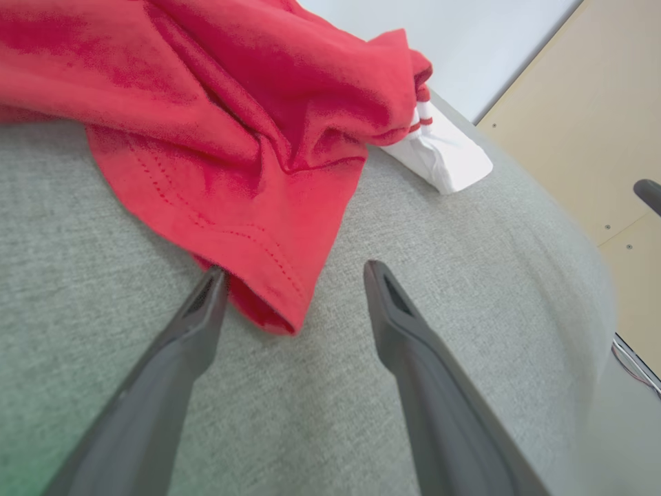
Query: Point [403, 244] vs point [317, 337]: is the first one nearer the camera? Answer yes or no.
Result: No
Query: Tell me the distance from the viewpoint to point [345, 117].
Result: 15.9 cm
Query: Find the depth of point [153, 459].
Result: 5.7 cm
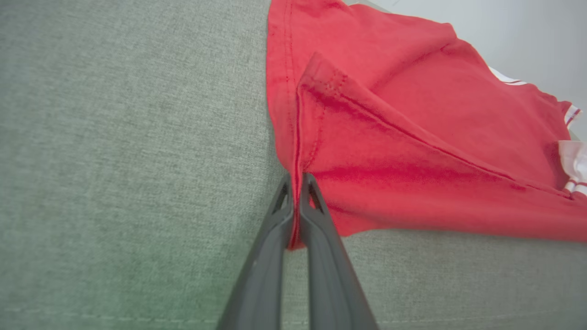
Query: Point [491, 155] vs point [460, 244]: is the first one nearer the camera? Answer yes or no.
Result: No
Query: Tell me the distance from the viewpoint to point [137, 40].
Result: 11.6 cm
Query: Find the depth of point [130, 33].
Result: 11.7 cm
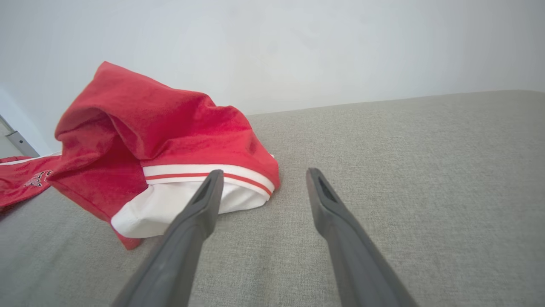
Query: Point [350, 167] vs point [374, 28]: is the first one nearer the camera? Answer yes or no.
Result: Yes
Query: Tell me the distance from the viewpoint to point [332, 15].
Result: 43.6 cm
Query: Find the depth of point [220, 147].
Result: 19.8 cm
